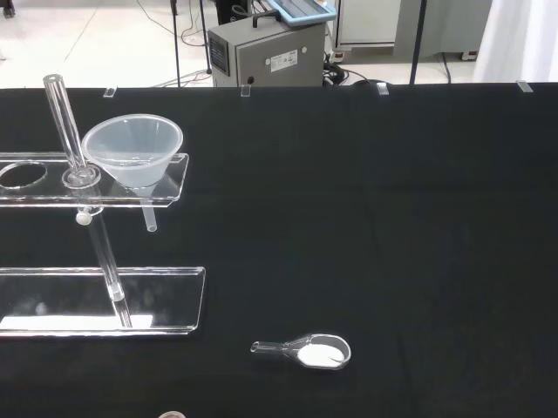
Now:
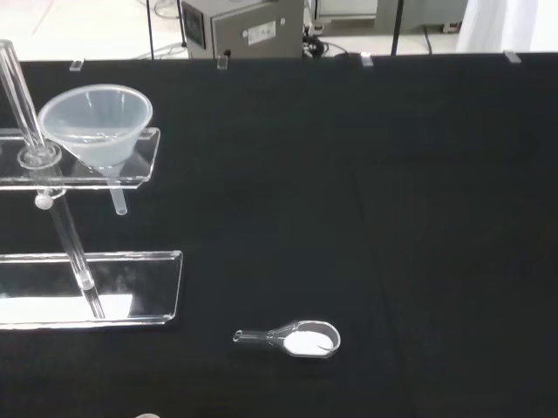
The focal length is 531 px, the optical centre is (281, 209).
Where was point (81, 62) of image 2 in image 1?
[114, 89]
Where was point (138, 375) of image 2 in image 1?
[162, 381]
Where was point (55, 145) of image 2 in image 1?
[95, 167]
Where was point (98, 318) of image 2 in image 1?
[126, 327]
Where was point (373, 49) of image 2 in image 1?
[392, 77]
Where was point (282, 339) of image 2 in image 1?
[296, 350]
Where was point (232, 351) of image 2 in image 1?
[249, 361]
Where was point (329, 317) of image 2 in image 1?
[339, 332]
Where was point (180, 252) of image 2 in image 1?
[203, 268]
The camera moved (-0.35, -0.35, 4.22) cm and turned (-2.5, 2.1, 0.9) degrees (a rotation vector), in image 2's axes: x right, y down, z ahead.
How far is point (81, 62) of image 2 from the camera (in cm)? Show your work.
Match in image 1: (114, 89)
Lens distortion: small
Corrected for the turn = (114, 89) rotated by (2.5, -2.1, -0.9) degrees = (88, 66)
Disparity in x = 88 - 81 = 7 px, too small to triangulate
Estimated depth ~ 97.3 cm
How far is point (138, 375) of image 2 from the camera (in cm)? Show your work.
Match in image 1: (162, 381)
Lens distortion: small
Corrected for the turn = (162, 381) rotated by (2.5, -2.1, -0.9) degrees = (146, 359)
Disparity in y = 359 - 375 = -16 px
Pixels from centre = 359 - 209 = 150 px
Depth = (focal length * move down - pixels from centre * move ahead) / disparity = (531 * (-0.35) - 150 * 4.22) / (-16) = (-185.85 - 633) / (-16) = -818.85 / (-16) = 51.2 cm
